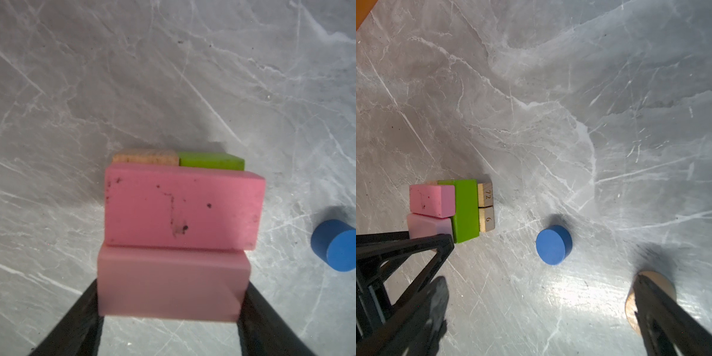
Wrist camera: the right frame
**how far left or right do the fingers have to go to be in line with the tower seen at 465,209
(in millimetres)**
77 millimetres left.

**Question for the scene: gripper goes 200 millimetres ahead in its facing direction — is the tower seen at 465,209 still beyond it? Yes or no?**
No.

